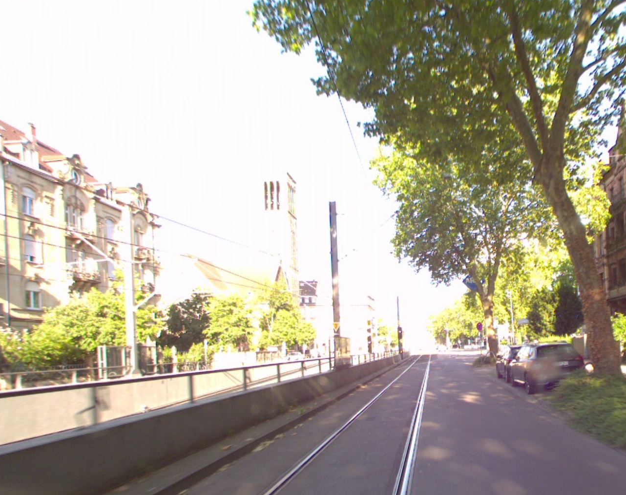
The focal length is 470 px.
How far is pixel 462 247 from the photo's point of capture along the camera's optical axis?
114 ft

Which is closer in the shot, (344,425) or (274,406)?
(344,425)

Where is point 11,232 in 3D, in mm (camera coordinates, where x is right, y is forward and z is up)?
(-21096, 41714, 462)

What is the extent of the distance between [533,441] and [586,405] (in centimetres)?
210

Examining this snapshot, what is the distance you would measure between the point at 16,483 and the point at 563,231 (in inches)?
436

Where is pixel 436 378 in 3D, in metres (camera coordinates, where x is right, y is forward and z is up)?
(5.36, 19.55, -5.55)

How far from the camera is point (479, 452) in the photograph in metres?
5.78

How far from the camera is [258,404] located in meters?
9.32

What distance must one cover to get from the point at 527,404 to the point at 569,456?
5.15m

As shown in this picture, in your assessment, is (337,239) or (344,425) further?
(337,239)

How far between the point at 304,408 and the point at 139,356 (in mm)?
11730

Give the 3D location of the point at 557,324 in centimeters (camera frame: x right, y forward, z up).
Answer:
(2148, 3796, -625)

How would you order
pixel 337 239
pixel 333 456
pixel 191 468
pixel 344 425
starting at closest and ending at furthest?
pixel 191 468, pixel 333 456, pixel 344 425, pixel 337 239

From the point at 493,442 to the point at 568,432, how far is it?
141 centimetres

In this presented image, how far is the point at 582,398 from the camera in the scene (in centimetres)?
809

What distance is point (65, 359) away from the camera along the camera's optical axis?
3742cm

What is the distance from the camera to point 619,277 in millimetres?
32934

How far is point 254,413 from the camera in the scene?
356 inches

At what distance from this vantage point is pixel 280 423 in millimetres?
8808

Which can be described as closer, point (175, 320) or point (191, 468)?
point (191, 468)

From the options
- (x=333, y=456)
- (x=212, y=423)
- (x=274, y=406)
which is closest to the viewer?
(x=333, y=456)

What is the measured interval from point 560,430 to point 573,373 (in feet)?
14.3

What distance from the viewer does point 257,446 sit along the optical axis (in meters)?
7.39
